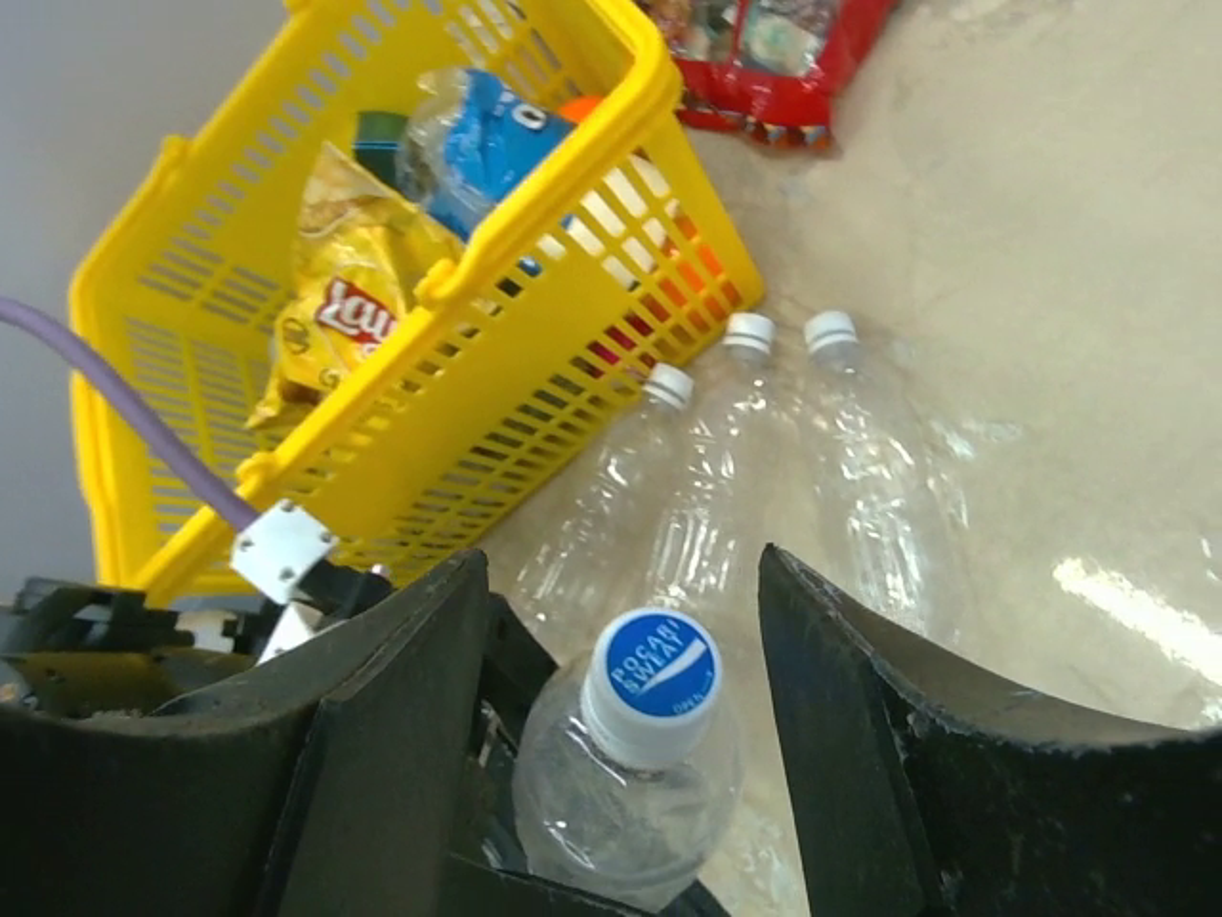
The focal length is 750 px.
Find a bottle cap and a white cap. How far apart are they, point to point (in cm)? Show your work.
Bottle cap: at (829, 329), depth ≈ 46.1 cm
White cap: at (652, 688), depth ≈ 16.2 cm
Offset across the image ≈ 17.9 cm
Depth offset = 46.1 − 16.2 = 29.9 cm
Total distance = √(offset across the image² + depth offset²) = √(17.9² + 29.9²) = 34.8 cm
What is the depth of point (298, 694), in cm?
7.7
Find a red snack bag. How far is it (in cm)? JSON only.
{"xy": [766, 65], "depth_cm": 54.2}
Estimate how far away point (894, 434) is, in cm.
46.8
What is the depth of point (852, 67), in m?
0.530
